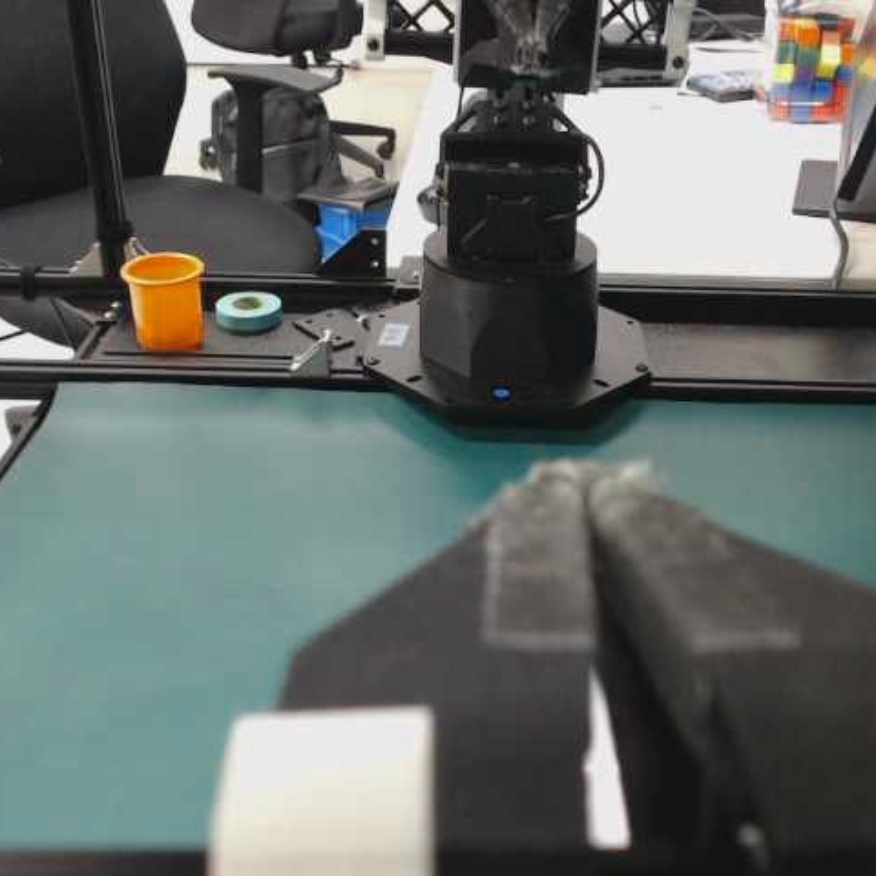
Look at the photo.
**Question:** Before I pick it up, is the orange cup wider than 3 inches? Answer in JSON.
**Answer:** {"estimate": false}

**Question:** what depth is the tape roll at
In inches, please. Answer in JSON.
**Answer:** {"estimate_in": 35.4}

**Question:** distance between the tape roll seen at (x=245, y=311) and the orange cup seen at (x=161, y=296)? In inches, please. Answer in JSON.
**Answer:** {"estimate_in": 3.4}

